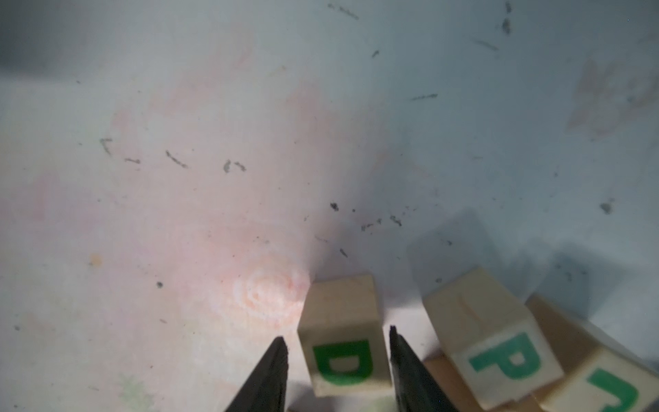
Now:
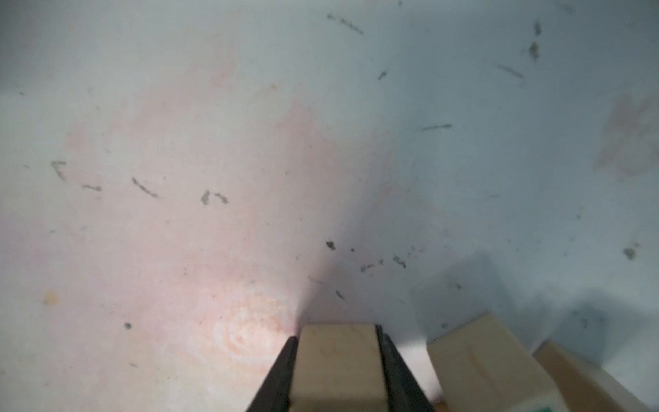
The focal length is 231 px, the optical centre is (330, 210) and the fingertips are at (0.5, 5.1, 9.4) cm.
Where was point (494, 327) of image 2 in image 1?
[482, 278]
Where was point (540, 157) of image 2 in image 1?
[517, 120]
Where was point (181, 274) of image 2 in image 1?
[206, 236]
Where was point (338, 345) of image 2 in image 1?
[340, 291]
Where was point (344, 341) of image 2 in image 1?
[345, 288]
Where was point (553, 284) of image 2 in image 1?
[535, 239]
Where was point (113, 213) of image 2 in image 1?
[149, 182]
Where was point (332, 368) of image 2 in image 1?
[336, 306]
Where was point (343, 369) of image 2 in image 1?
[346, 306]
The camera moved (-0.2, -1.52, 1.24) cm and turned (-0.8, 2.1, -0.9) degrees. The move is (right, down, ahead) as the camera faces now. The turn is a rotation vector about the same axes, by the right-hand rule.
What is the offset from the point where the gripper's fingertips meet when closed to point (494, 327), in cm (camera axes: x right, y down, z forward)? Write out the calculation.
Match in image 1: (482, 278)
Lens distortion: small
Corrected for the turn = (482, 278) rotated by (0.8, -2.1, 0.9) degrees = (469, 275)
Shift in y = 275 - 327 = -52 px
Pixels from centre = 275 - 210 = 65 px
Depth = (focal length * move down - pixels from centre * move ahead) / shift = (231 * (-1.52) - 65 * 1.24) / (-52) = (-351.12 - 80.6) / (-52) = -431.72 / (-52) = 8.3 cm
Right of the camera: about 5.9 cm
Down from the camera: about 3.9 cm
From the fingertips = (right, down, depth) - fingertips = (5.9, 3.9, 8.3) - (0.5, 5.1, 9.4) = (5.4, -1.2, -1.1) cm
Would the fingertips close on that exact spot? no
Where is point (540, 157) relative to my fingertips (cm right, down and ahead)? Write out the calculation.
Match in image 1: (517, 120)
Lens distortion: small, but non-square pixels can throw off triangulation
Depth: about 7.7 cm
Right of the camera = (x - centre x) * depth / focal length = (540 - 330) * 7.7 / 231 = 7.0 cm
Down from the camera = (y - centre y) * depth / focal length = (157 - 210) * 7.7 / 231 = -1.8 cm
From the fingertips = (right, down, depth) - fingertips = (7.0, -1.8, 7.7) - (0.5, 5.1, 9.4) = (6.5, -6.9, -1.7) cm
Would the fingertips close on that exact spot? no
